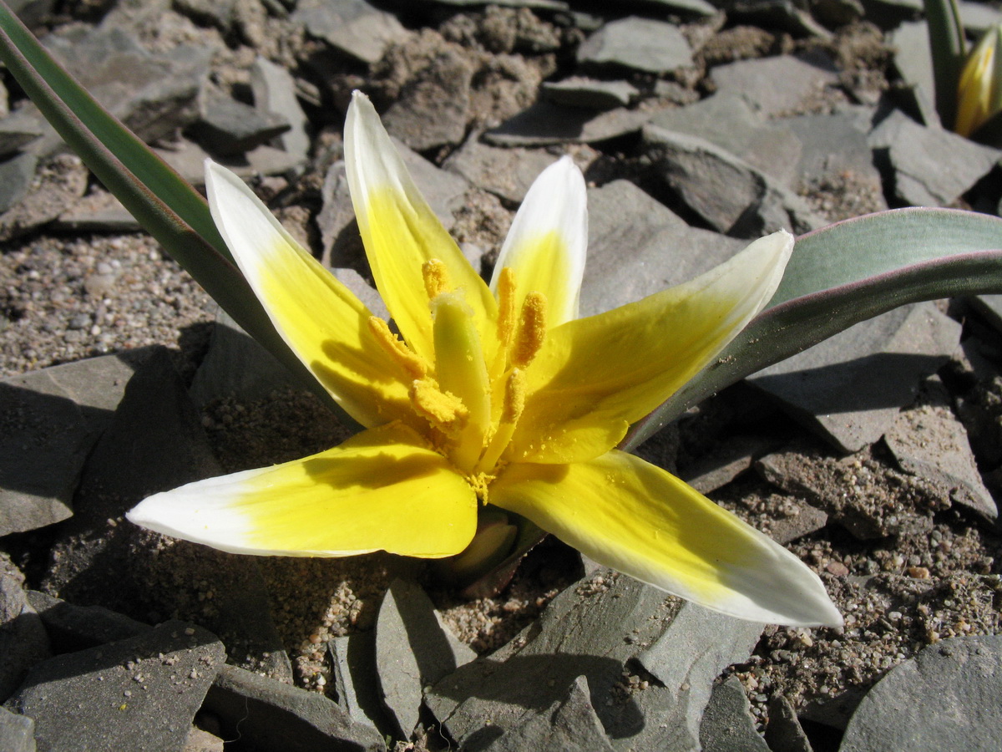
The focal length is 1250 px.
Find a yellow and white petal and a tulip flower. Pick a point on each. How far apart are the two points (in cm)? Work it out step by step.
Yellow and white petal: at (667, 538), depth: about 10.0 cm
Tulip flower: at (489, 395), depth: about 10.8 cm
Difference across the image: about 1.8 cm
Depth difference = 10.8 - 10.0 = 0.8 cm
Distance = sqrt(difference across the image^2 + depth difference^2) = sqrt(1.8^2 + 0.8^2) = 2.0 cm
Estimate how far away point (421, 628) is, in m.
0.117
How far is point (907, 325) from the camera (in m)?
0.142
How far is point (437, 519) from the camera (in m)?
0.103
